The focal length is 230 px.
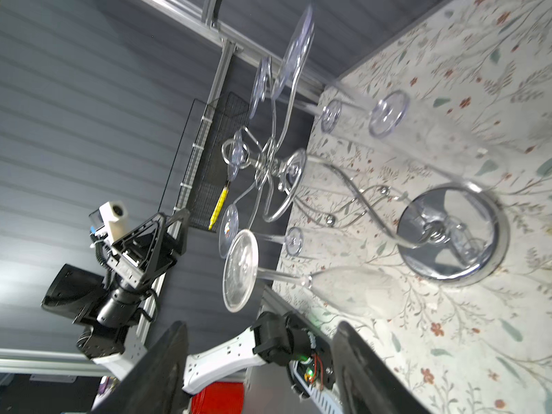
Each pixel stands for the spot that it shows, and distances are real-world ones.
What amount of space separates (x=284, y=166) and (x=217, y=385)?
79.0 centimetres

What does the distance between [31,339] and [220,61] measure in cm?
93.9

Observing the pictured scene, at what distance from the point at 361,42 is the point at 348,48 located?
0.135 ft

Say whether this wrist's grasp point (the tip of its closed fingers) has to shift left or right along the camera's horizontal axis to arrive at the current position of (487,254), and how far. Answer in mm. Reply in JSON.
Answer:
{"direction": "right", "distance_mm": 283}

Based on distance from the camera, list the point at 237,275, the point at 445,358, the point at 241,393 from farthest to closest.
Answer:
the point at 241,393 → the point at 445,358 → the point at 237,275

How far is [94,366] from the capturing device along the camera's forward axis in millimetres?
628

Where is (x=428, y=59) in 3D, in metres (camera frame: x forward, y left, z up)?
(0.504, -0.319, 0.292)

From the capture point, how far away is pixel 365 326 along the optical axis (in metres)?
0.469

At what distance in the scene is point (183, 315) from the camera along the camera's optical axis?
74.7 cm

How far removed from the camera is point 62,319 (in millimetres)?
610

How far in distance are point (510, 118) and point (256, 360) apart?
1.953ft

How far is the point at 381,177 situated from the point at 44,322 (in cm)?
93.4

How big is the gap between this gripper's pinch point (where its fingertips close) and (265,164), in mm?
186

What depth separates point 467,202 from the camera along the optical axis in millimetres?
363

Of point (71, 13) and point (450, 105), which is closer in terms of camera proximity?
point (450, 105)

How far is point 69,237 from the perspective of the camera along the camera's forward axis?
61.0 centimetres

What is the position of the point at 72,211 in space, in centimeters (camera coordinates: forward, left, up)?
(61.1, 57.1, -1.2)

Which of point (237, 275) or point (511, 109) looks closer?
point (237, 275)

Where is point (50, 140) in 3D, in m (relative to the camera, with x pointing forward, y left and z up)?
(0.584, 0.614, 0.170)

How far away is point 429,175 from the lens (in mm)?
436

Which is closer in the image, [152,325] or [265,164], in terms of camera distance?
[265,164]

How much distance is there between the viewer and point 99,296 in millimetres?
350

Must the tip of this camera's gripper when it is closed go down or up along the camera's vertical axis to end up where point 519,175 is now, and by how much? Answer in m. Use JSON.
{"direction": "up", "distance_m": 0.089}

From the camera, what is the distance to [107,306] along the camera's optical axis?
0.353m

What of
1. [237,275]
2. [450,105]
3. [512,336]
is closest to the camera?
[237,275]

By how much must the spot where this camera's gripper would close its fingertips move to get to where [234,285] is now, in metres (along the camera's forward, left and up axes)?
(0.121, 0.032, -0.020)

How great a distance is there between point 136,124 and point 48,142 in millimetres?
225
